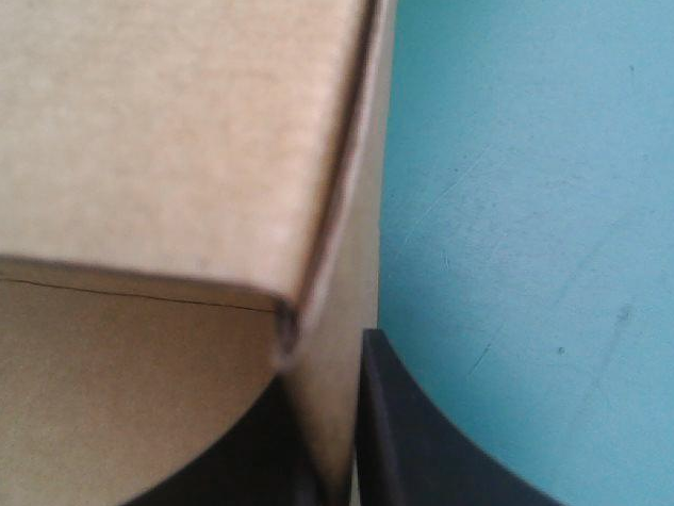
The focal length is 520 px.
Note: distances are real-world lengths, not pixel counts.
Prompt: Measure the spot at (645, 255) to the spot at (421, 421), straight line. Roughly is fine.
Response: 250 mm

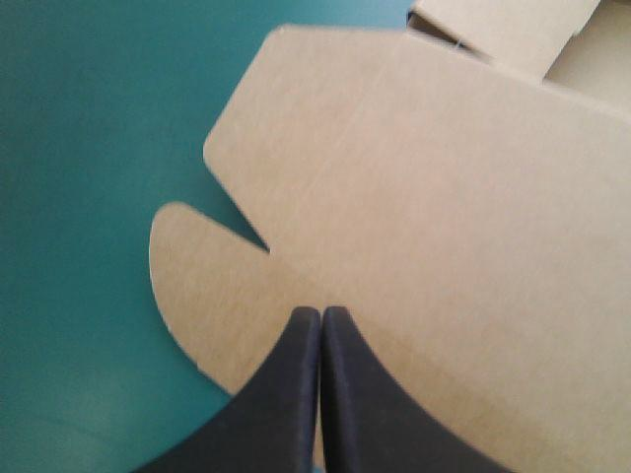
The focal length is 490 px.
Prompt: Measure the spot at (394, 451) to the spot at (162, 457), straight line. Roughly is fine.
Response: 30 mm

